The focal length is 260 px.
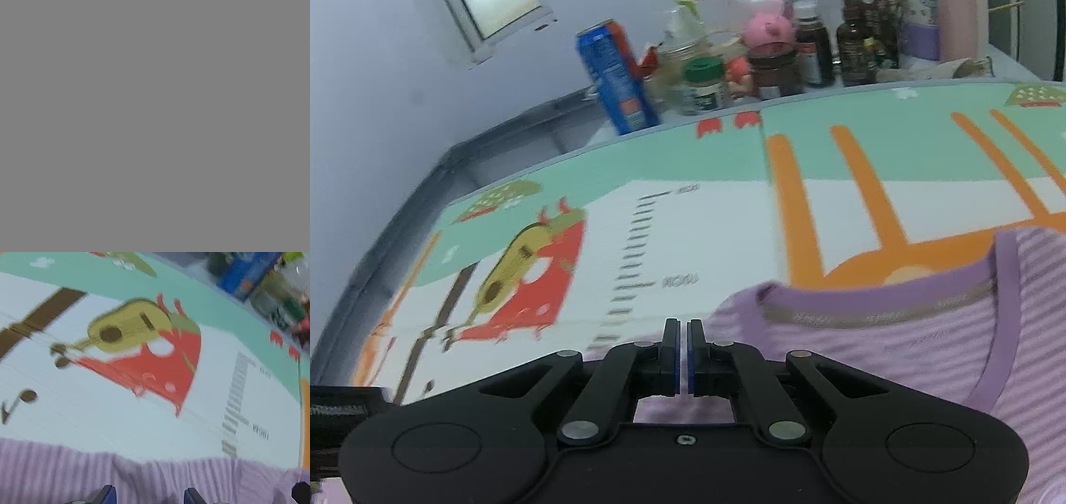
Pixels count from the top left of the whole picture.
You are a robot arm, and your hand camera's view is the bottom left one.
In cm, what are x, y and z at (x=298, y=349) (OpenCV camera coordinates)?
(28.5, -6.9, 45.3)

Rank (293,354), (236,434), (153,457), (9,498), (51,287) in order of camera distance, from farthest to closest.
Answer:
(293,354), (51,287), (236,434), (153,457), (9,498)

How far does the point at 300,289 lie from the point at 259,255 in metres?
0.133

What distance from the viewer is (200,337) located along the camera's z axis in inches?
13.57

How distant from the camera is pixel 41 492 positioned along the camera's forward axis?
150mm

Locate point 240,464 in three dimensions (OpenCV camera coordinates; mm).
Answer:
(81, 79, 220)

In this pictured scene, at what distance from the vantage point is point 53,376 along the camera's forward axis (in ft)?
0.708

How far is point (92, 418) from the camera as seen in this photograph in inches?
8.13

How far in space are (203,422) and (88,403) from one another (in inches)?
4.66

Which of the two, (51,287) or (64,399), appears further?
(51,287)

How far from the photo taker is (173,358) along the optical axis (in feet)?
0.987

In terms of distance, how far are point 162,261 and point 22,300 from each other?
0.264 m

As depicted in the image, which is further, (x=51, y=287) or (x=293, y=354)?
(x=293, y=354)

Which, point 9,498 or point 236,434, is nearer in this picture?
point 9,498

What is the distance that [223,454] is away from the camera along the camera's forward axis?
235 mm

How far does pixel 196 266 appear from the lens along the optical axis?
515 millimetres

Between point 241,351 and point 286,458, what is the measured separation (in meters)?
0.166

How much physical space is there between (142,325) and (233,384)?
0.446ft

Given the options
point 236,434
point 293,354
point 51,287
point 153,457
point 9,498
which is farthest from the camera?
point 293,354

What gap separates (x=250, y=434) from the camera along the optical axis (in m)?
0.279

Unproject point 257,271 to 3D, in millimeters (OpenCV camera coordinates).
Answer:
(177, -195, 401)

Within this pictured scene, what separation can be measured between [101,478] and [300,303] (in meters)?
0.482

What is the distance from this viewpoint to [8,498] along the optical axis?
137mm
